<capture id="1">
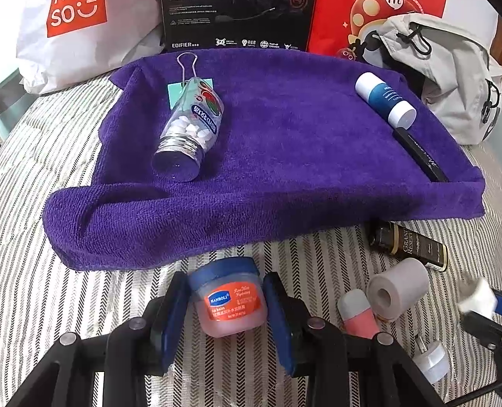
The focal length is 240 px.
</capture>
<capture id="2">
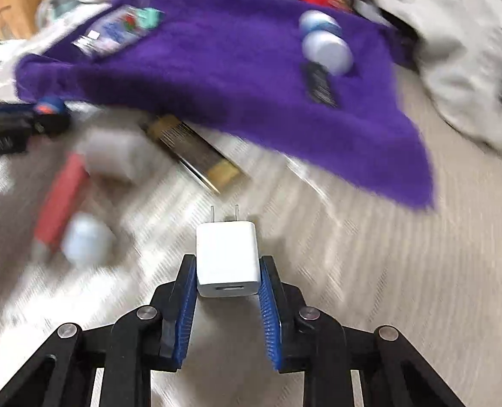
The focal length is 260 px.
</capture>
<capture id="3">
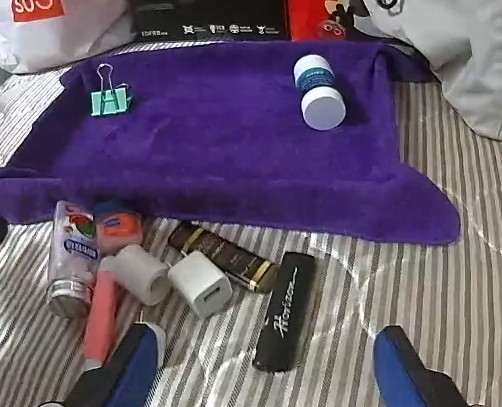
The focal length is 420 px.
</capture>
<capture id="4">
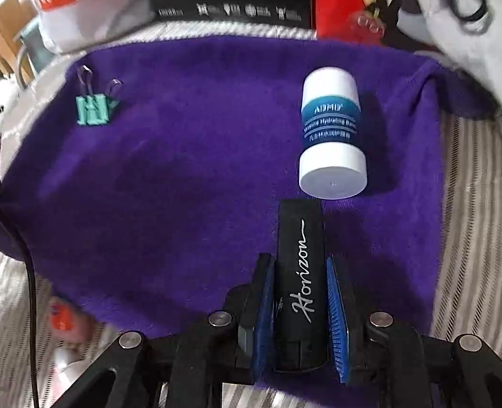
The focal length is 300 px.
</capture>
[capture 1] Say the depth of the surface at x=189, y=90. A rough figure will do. 15 cm
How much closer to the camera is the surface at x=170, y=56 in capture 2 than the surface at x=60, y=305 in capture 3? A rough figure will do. 4 cm
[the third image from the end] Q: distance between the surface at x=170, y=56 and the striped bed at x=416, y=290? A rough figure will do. 27 cm
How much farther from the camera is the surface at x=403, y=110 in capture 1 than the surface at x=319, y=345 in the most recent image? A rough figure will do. 10 cm
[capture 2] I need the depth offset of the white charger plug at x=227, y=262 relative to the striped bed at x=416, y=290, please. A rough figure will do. -2 cm
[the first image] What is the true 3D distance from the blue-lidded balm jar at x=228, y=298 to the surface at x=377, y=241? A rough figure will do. 10 cm
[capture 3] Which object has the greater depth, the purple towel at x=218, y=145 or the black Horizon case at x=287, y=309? The purple towel
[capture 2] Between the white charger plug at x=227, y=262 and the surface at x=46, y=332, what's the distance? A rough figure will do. 11 cm
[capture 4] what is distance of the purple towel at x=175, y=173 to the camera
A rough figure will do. 20 cm
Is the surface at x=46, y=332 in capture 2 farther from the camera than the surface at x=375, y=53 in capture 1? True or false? False
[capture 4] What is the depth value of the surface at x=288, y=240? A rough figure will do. 12 cm
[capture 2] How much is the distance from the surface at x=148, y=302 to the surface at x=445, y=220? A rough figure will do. 20 cm
